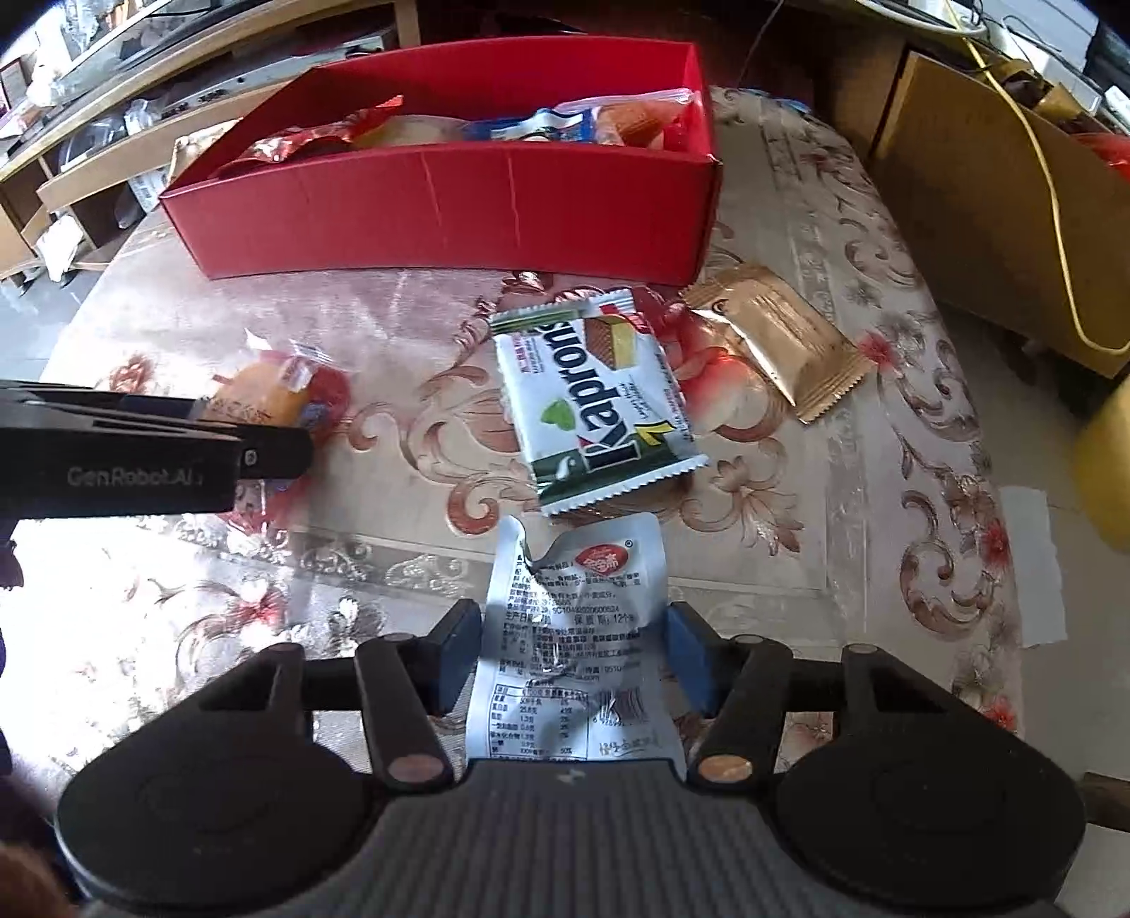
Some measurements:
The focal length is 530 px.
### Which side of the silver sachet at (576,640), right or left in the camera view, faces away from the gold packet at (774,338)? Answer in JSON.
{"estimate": "left"}

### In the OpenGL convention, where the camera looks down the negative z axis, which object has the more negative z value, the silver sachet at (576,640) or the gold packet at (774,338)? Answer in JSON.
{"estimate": "the gold packet"}

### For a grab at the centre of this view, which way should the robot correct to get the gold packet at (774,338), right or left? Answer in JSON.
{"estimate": "right"}

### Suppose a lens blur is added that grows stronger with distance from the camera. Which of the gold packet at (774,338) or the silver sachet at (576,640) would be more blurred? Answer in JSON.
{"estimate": "the gold packet"}

